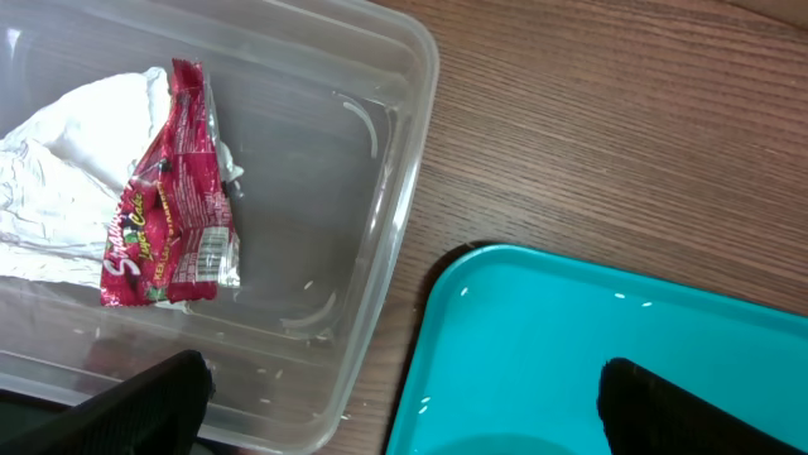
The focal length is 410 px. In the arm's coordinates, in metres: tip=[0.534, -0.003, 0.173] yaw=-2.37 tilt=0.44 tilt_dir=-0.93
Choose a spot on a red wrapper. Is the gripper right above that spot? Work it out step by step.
Red wrapper: at (172, 240)
Going straight down, the gripper lands at: (387, 274)
Gap right in the picture ≈ -0.119 m
Gap up in the picture ≈ 0.022 m
Picture right, in the arm's axes = (cos(yaw), sin(yaw)) = (cos(-2.37), sin(-2.37)) = (-0.717, -0.697)
Picture up, in the arm's axes = (-sin(yaw), cos(yaw)) = (0.697, -0.717)
Move = gap right · picture right + gap up · picture up = -0.119 · (-0.717, -0.697) + 0.022 · (0.697, -0.717) = (0.101, 0.067) m
Target = tip + move = (0.534, -0.003) + (0.101, 0.067) = (0.635, 0.064) m
Distance to move = √(0.101² + 0.067²) = 0.121 m
Lined up (within 0.02 m)? 0.121 ≥ 0.02, so no
